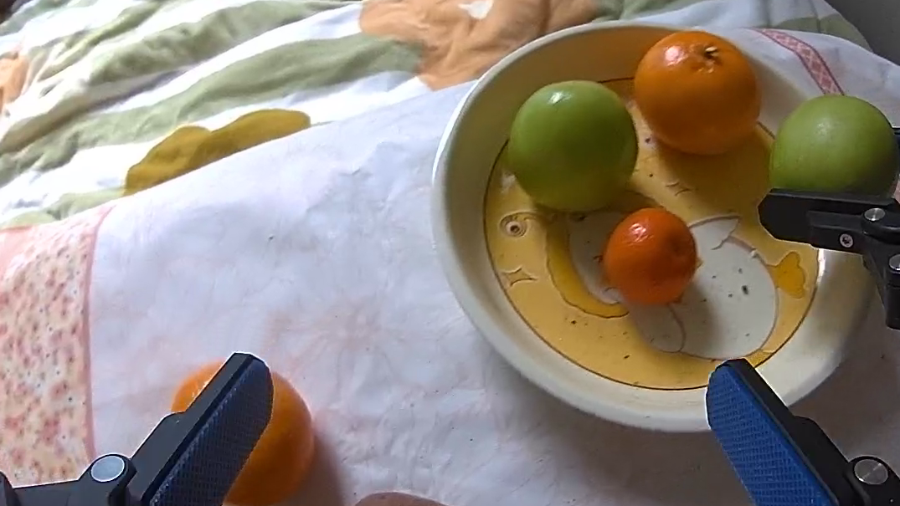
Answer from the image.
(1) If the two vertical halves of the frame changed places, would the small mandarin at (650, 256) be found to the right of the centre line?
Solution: no
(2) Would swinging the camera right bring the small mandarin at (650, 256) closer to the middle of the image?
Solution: yes
